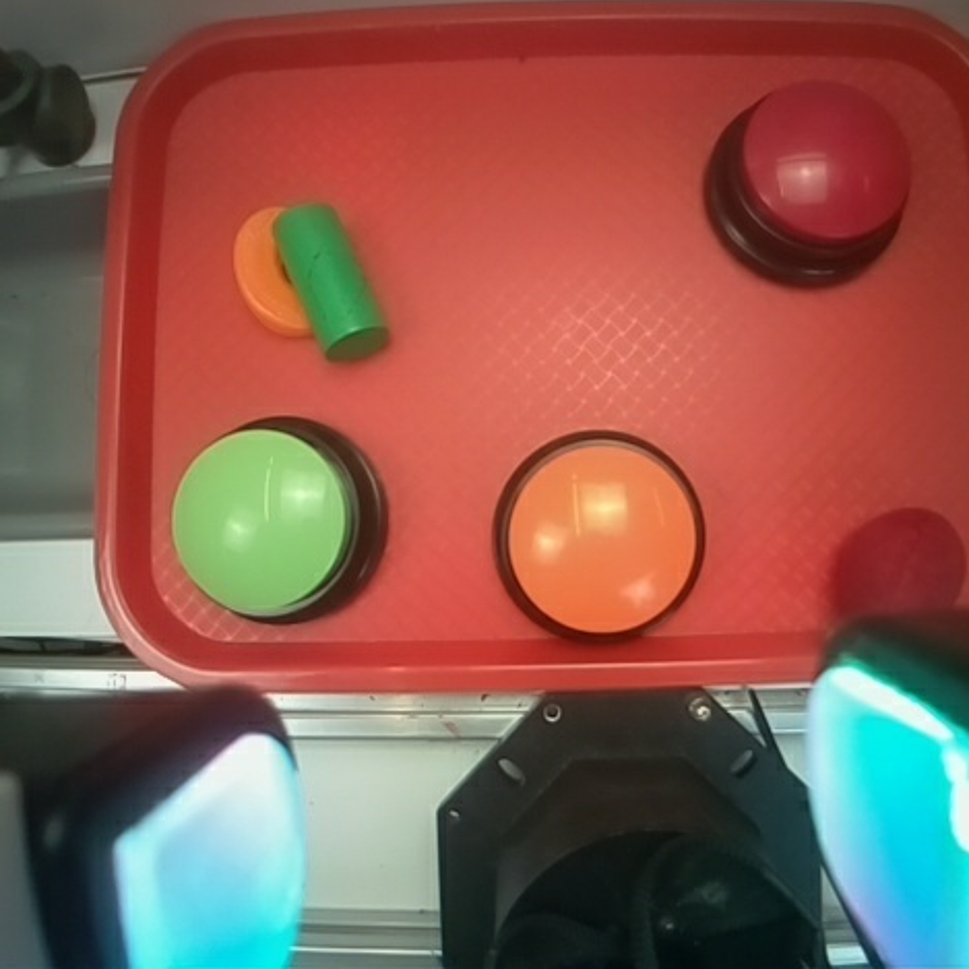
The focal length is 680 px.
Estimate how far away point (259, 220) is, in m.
0.281
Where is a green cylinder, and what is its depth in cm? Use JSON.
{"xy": [331, 277], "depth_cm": 27.1}
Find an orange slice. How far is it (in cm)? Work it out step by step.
Position in the image: (261, 273)
Endpoints: (253, 216), (279, 333)
Size in the image = sqrt((279 - 253)^2 + (333 - 216)^2) = 120 px
True size: about 5.2 cm
Distance from the camera = focal length * true size / size in the image = 680 * 5.2 / 120 = 29.5 cm
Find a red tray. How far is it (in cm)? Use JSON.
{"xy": [573, 40], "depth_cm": 29.5}
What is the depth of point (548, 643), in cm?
27.9
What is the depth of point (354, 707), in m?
0.291
